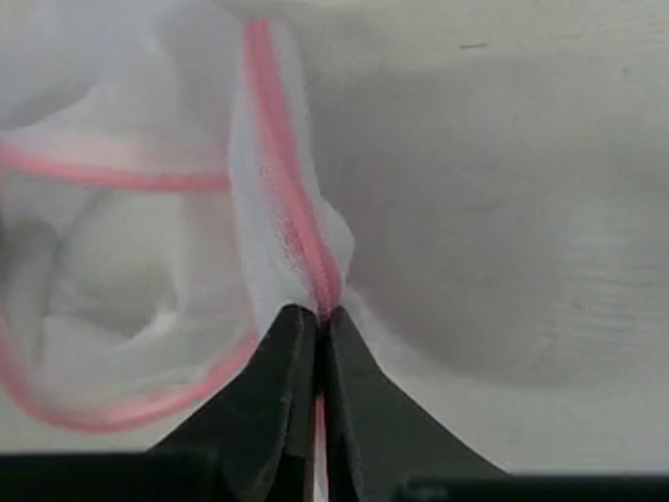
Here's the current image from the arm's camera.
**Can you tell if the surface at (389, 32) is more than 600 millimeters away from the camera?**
No.

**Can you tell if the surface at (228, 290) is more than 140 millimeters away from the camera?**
Yes.

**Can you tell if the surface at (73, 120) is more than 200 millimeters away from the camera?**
Yes.

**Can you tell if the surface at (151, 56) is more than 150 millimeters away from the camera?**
Yes.

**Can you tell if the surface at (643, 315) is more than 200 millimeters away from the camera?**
Yes.

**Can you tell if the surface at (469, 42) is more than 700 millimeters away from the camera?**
No.

